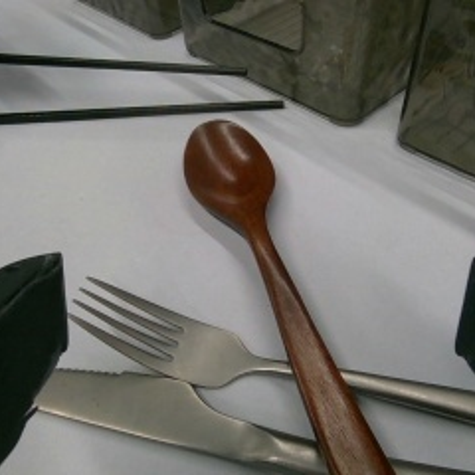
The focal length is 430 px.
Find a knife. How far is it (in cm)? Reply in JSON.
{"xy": [145, 406], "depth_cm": 14.3}
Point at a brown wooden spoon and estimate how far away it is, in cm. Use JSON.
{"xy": [228, 167], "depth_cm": 19.2}
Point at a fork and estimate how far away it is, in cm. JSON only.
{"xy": [187, 341], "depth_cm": 15.8}
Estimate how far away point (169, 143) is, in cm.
24.2
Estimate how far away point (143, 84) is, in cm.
29.1
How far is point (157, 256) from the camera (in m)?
0.188
